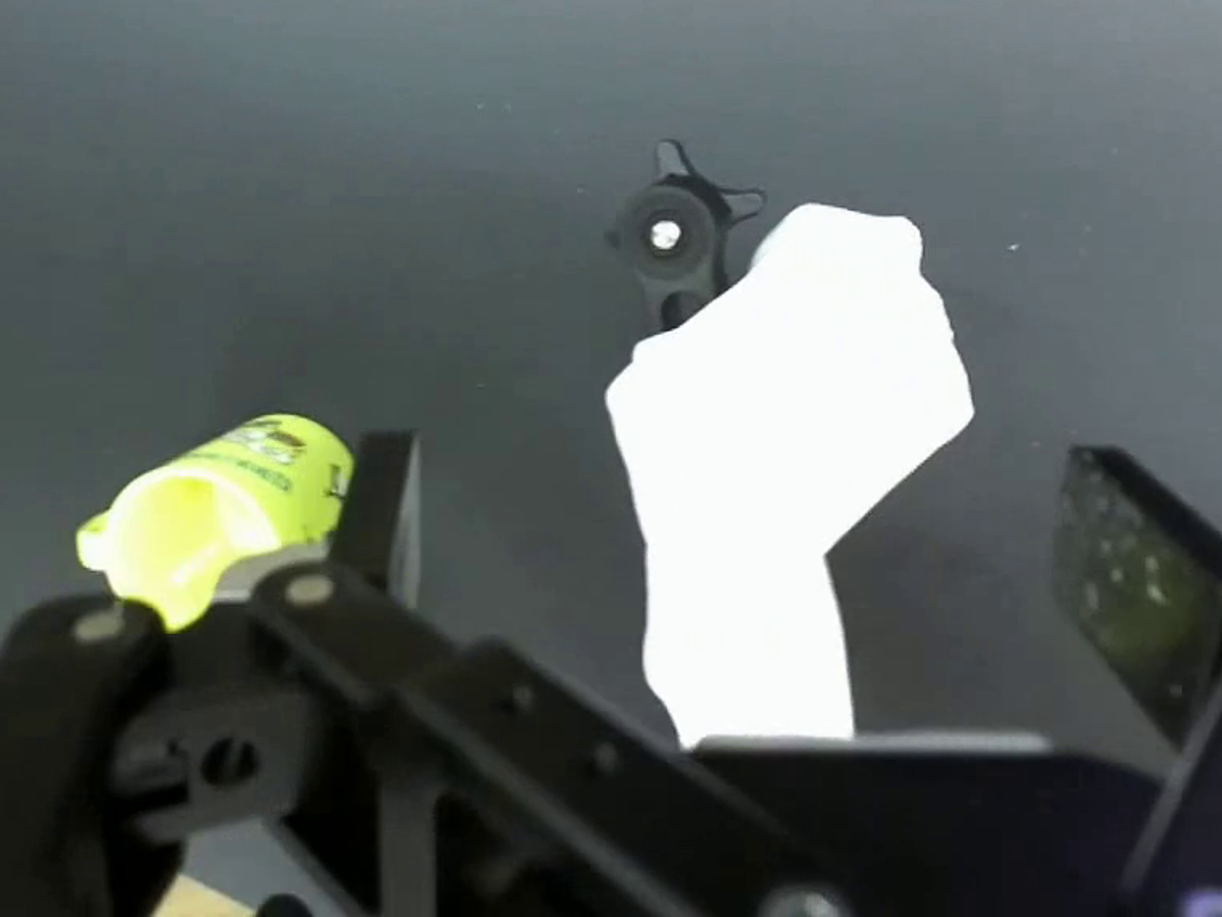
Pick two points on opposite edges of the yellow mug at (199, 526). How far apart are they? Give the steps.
Actual span ≈ 12.4 cm
Edge pixels: (110, 584), (338, 439)
Apparent span = √((338 - 110)² + (584 - 439)²) = 270 px
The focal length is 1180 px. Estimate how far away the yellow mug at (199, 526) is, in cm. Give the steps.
Depth = focal length × actual span / apparent span = 1180 × 12.4 / 270 = 54.2 cm
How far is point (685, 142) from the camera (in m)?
0.518
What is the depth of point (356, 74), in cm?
55.2
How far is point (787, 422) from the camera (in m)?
0.303
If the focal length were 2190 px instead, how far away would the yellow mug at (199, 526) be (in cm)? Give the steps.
Depth = focal length × actual span / apparent span = 2190 × 12.4 / 270 = 100.6 cm
